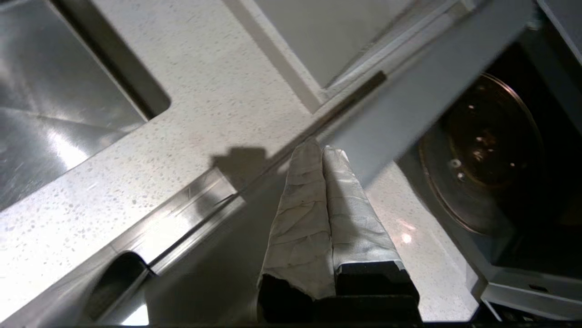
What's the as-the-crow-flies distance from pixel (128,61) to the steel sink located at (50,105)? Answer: My estimate is 11.2 cm.
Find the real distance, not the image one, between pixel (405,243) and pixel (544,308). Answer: They're about 19.0 cm apart.
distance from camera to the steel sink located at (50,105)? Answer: It's about 38.1 cm away.
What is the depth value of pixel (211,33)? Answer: Roughly 44.7 cm from the viewpoint.
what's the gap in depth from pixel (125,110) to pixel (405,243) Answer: Around 7.4 cm, I think.
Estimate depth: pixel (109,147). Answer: I'd say 38.6 cm.
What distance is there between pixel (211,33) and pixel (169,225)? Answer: It's about 28.6 cm.
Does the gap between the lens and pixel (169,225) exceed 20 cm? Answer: yes
